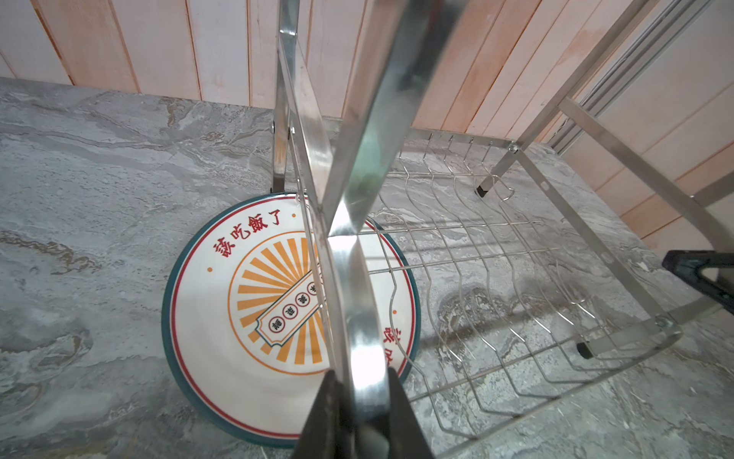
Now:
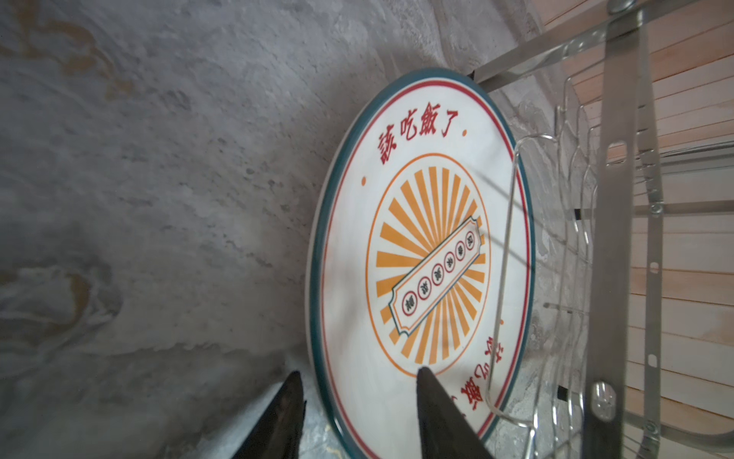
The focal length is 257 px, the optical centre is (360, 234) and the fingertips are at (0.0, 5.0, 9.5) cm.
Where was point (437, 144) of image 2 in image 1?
[274, 230]
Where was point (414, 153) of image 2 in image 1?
[255, 242]
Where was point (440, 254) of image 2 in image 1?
[301, 286]
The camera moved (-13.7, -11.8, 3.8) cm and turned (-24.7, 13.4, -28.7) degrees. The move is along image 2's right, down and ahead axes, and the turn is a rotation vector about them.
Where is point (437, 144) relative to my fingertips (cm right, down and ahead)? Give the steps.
Same point in image 1: (274, 230)
Lens distortion: small
Without the rotation = (274, 230) rotated by (24.7, -13.4, 28.7) degrees = (231, 33)
Parallax in x = 231 - 437 = -206 px
Pixels from centre = 231 - 360 = -129 px
Depth = (focal length * move right - pixels from centre * move ahead) / parallax = (257 * (-13.7) - (-129) * 3.8) / (-206) = (-3520.9 - (-490.2)) / (-206) = -3030.7 / (-206) = 14.7 cm
Right of the camera: about 4.4 cm
Down from the camera: about -4.8 cm
From the fingertips = (right, down, depth) - fingertips = (4.4, -4.8, 14.7) - (0.0, 5.0, 9.5) = (4.4, -9.8, 5.2) cm
Is that point where the fingertips would close? no
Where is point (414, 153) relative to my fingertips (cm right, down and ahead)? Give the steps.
Same point in image 1: (255, 242)
Lens distortion: small
Without the rotation = (255, 242) rotated by (24.7, -13.4, 28.7) degrees = (200, 33)
Parallax in x = 200 - 414 = -214 px
Pixels from centre = 200 - 360 = -160 px
Depth = (focal length * move right - pixels from centre * move ahead) / parallax = (257 * (-13.7) - (-160) * 3.8) / (-214) = (-3520.9 - (-608)) / (-214) = -2912.9 / (-214) = 13.6 cm
Right of the camera: about 2.9 cm
Down from the camera: about -4.0 cm
From the fingertips = (right, down, depth) - fingertips = (2.9, -4.0, 13.6) - (0.0, 5.0, 9.5) = (2.9, -9.0, 4.1) cm
Is that point where the fingertips would close? no
